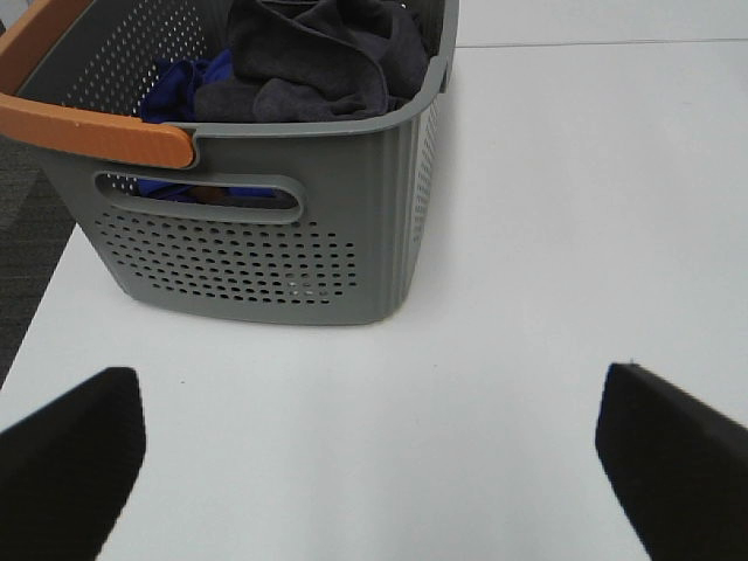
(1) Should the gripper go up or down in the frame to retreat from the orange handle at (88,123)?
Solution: Down.
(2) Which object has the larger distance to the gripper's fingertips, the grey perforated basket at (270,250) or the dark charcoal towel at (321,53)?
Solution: The dark charcoal towel.
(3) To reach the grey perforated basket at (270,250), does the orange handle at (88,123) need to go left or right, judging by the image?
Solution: Right.
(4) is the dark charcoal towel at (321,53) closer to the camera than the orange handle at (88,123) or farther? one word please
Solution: Farther.
